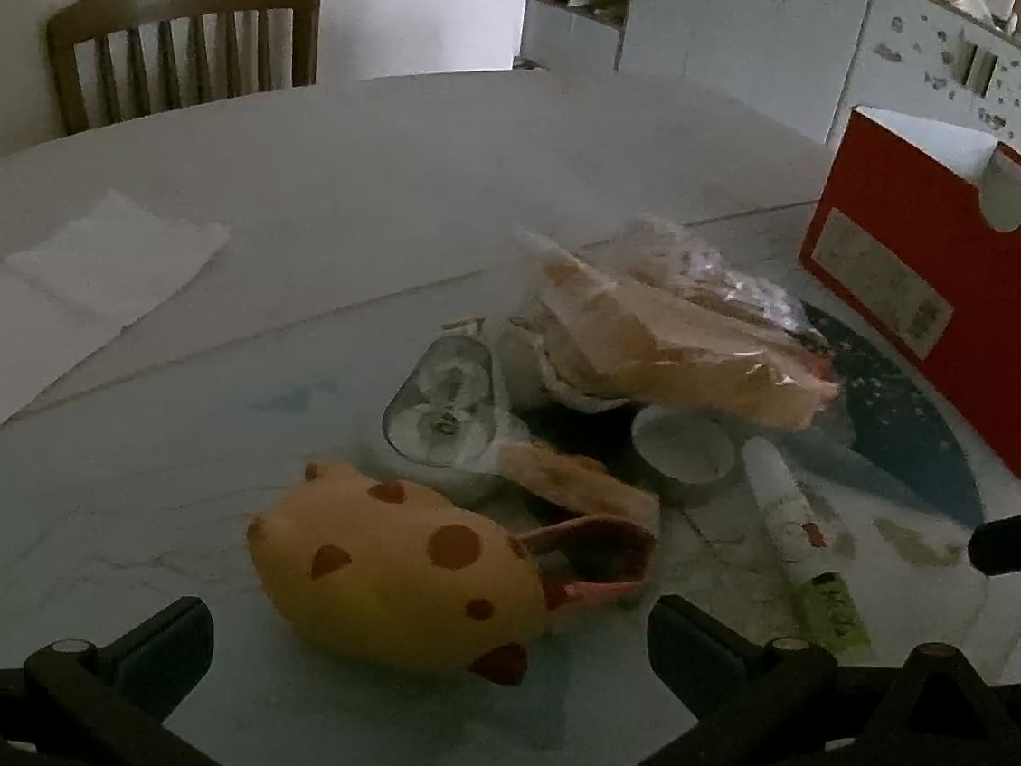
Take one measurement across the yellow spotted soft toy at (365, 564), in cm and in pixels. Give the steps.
True span ~ 8.8 cm
Endpoints: (248, 541), (572, 605)
Span in the image = sqrt((572 - 248)**2 + (605 - 541)**2) = 330 px
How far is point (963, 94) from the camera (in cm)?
128.0
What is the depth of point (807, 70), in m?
1.703
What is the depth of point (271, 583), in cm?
16.1
